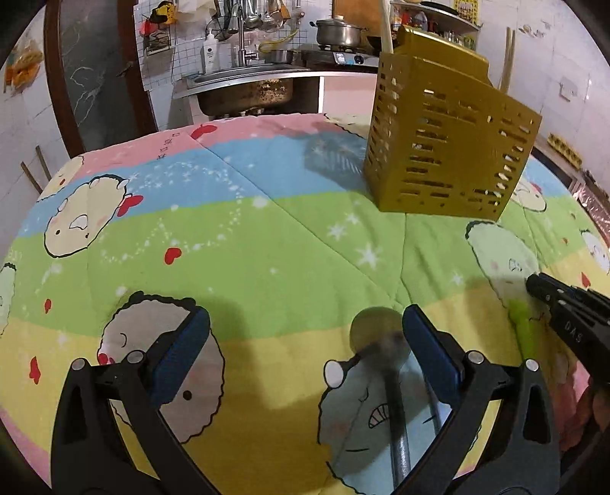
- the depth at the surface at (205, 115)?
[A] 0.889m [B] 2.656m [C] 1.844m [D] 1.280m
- A
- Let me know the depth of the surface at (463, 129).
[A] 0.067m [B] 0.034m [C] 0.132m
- C
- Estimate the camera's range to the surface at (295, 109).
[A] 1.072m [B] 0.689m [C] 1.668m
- A
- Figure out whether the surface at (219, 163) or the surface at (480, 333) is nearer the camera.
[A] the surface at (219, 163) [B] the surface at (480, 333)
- B
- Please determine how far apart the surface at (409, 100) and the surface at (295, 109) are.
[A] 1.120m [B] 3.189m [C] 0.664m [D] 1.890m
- A
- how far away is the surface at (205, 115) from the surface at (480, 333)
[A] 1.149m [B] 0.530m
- A
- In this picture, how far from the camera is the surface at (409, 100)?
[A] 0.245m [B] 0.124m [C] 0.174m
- B
